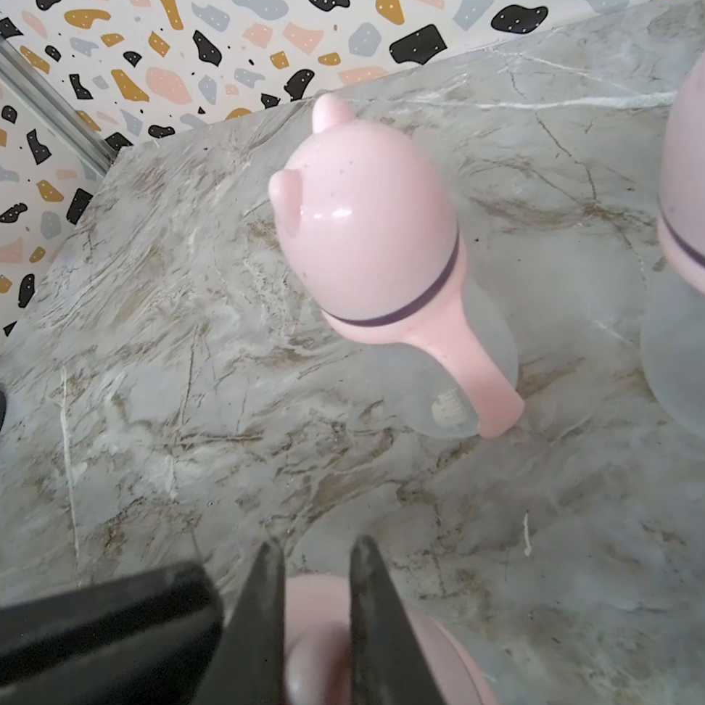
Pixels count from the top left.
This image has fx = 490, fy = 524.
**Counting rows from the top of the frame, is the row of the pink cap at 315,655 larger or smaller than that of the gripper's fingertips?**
Larger.

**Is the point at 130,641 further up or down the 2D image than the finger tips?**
Down.

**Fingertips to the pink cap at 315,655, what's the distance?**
2 centimetres.

